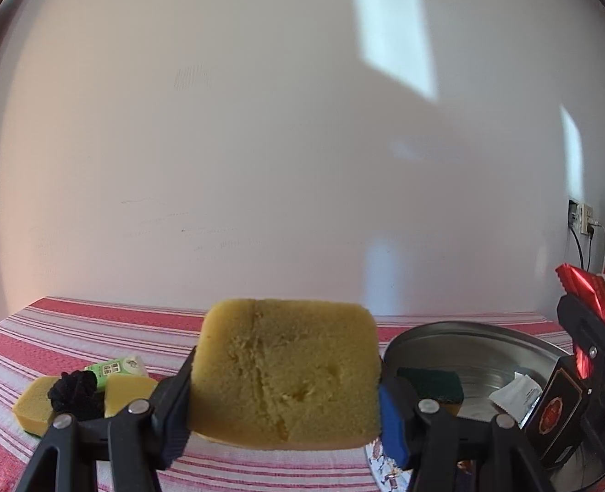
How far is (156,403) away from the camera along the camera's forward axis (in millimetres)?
68

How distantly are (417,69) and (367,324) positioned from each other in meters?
0.495

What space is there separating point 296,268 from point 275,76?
31.2 centimetres

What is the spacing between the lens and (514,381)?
0.234 metres

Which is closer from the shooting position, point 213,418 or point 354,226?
point 213,418

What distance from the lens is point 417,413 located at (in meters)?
0.070

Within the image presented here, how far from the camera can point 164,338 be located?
328 mm

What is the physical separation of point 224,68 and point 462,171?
435 mm

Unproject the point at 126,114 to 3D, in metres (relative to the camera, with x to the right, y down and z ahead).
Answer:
(-0.290, -0.236, 0.373)

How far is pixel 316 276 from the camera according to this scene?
1.457 ft

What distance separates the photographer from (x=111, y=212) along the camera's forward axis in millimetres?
398

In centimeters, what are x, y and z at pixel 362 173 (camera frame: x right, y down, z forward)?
(9.4, -11.5, 42.3)

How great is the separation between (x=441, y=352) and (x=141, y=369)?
0.318 metres

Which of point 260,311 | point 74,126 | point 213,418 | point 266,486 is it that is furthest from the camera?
point 74,126

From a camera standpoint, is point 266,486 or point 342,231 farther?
point 342,231

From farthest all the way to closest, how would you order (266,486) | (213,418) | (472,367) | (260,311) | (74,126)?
(74,126)
(472,367)
(266,486)
(260,311)
(213,418)

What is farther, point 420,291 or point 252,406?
point 420,291

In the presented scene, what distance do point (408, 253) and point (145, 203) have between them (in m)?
0.441

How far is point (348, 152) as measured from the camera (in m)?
0.417

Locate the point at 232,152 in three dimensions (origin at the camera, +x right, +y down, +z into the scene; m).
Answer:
(-0.103, -0.143, 0.403)

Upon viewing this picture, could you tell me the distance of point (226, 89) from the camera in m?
0.384

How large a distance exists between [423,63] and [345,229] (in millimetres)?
351

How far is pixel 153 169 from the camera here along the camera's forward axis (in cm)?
39.5
